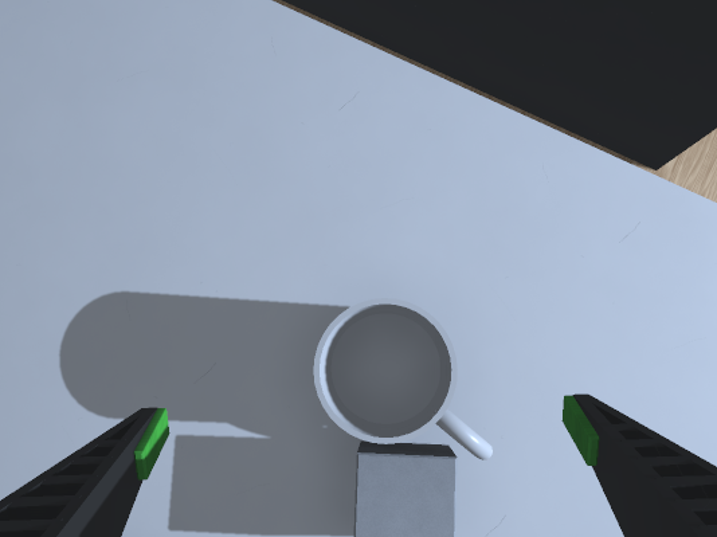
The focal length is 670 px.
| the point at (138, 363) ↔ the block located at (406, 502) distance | 0.188 m |
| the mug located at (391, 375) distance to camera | 0.412 m |
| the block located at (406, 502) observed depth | 0.355 m |
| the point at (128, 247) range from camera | 0.434 m |
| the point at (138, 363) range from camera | 0.424 m |
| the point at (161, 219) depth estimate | 0.436 m |
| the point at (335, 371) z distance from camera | 0.414 m |
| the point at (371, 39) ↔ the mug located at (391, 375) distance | 0.934 m |
